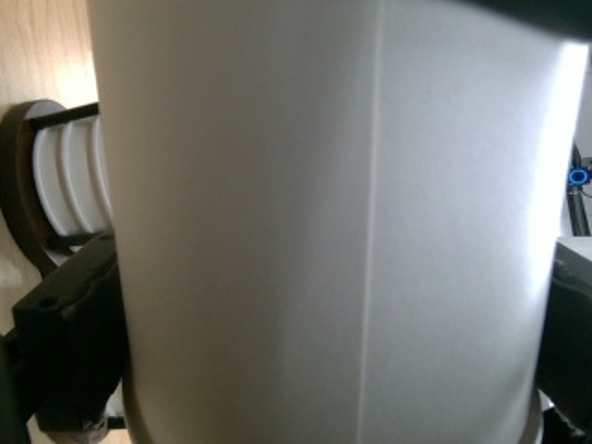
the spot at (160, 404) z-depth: 2.5 inches
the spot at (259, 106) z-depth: 1.8 inches
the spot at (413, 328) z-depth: 2.2 inches
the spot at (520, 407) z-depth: 2.7 inches
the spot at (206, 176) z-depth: 1.9 inches
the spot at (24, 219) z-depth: 7.7 inches
